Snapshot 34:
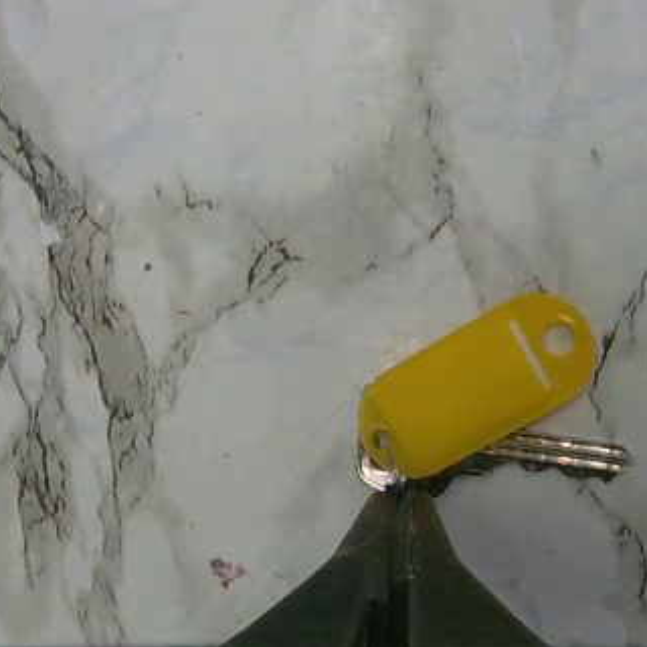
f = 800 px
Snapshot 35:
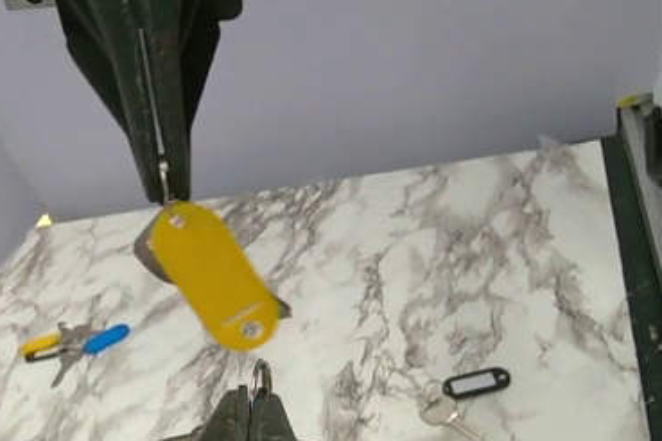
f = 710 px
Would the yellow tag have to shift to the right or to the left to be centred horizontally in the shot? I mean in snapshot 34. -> left
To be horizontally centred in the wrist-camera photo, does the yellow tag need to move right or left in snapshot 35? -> right
